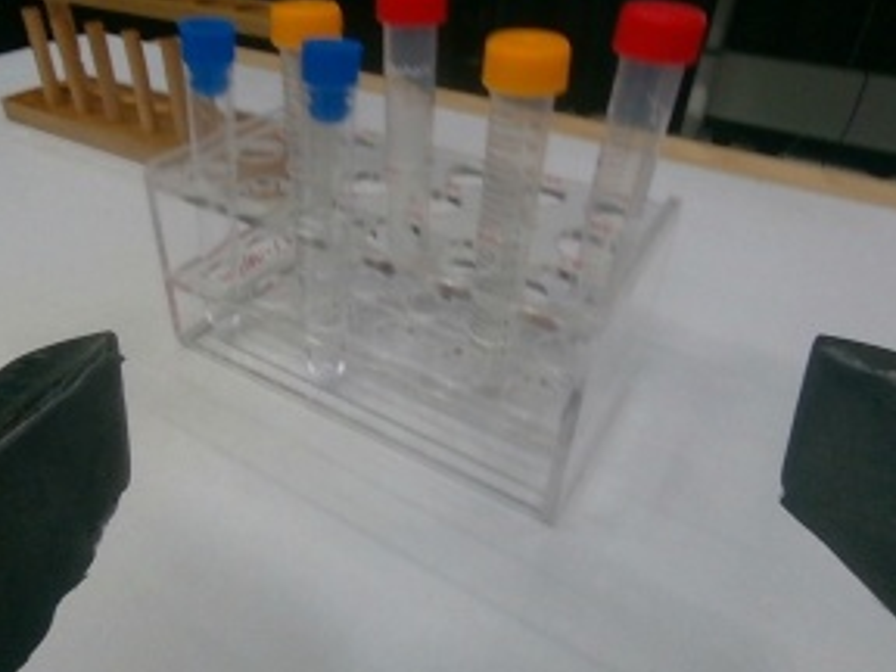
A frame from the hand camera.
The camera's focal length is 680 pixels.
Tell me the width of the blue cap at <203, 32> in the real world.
1.4 cm.
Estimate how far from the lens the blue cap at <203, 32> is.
19.2 cm.
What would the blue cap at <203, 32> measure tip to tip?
2.2 cm.
